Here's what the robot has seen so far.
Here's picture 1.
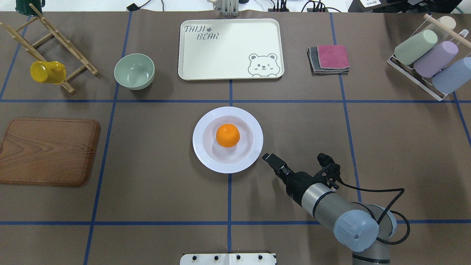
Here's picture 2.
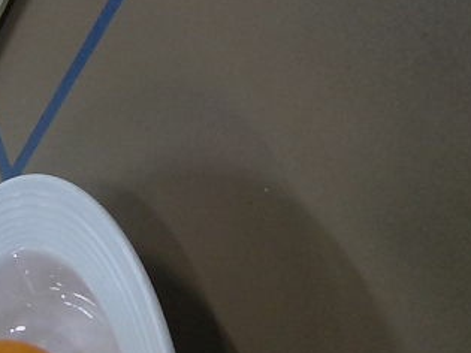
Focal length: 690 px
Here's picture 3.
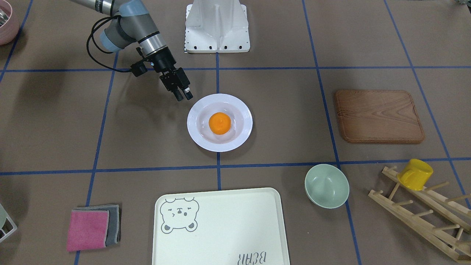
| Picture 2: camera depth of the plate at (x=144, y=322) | 20.8 centimeters |
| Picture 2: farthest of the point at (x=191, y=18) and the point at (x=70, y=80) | the point at (x=70, y=80) |
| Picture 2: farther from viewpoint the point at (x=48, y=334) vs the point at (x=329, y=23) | the point at (x=48, y=334) |
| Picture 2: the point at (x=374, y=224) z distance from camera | 19.8 centimeters |
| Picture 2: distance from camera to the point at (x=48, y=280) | 27.5 centimeters |
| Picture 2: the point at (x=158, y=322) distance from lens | 20.2 centimeters |
